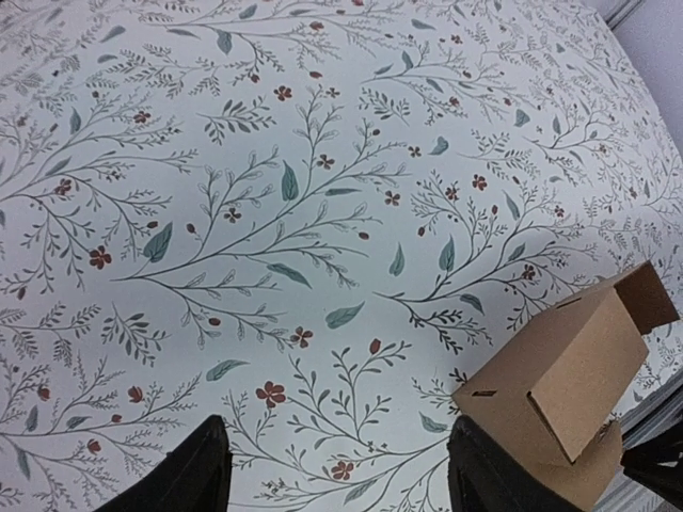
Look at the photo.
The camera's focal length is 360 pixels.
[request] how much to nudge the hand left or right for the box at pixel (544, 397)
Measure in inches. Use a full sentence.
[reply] The lateral offset of the box at pixel (544, 397) from the gripper fingertips is 4.5 in to the right.
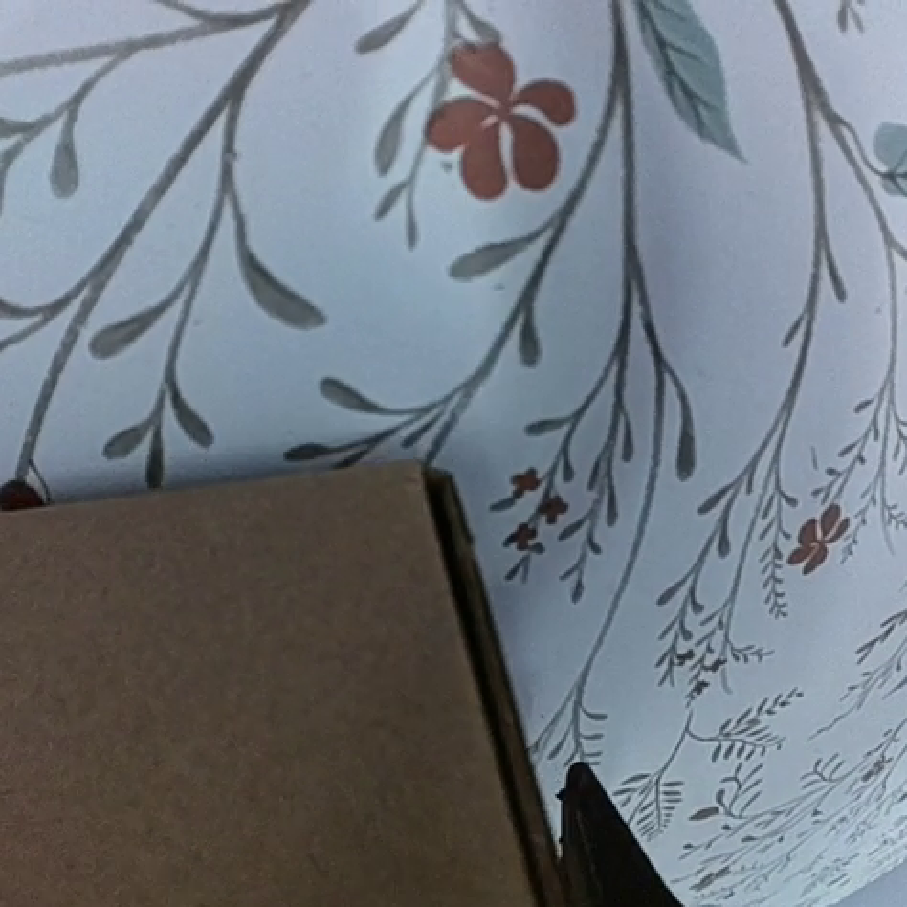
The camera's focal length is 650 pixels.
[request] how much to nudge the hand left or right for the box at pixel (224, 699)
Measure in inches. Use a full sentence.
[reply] The lateral offset of the box at pixel (224, 699) from the gripper fingertips is 1.0 in to the left.
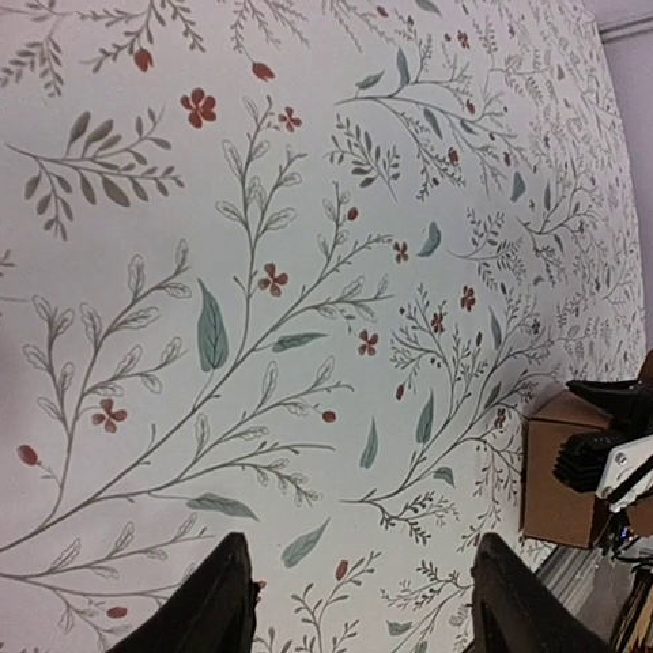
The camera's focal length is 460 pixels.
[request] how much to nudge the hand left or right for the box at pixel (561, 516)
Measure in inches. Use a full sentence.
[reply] The lateral offset of the box at pixel (561, 516) from the gripper fingertips is 6.4 in to the right.
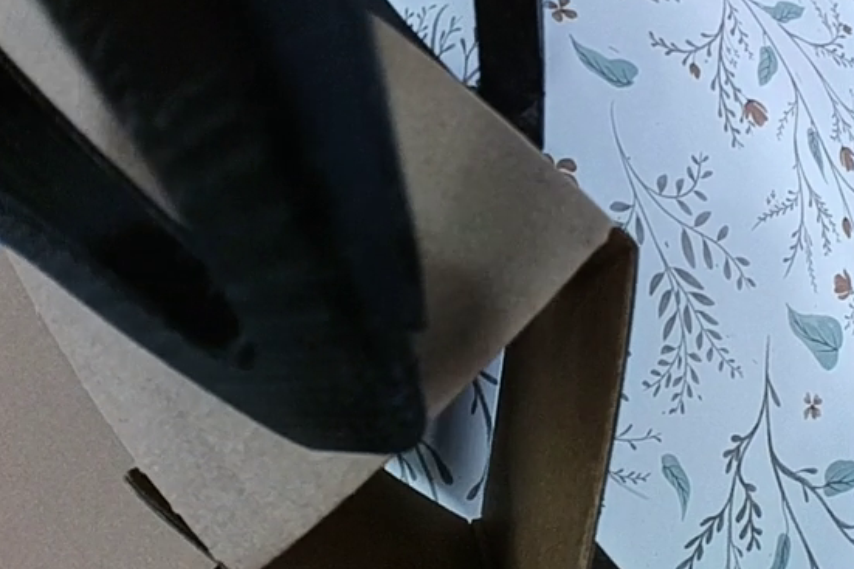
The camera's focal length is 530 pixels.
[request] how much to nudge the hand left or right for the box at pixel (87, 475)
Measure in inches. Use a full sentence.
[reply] The lateral offset of the box at pixel (87, 475) from the gripper fingertips is 4.1 in to the left.
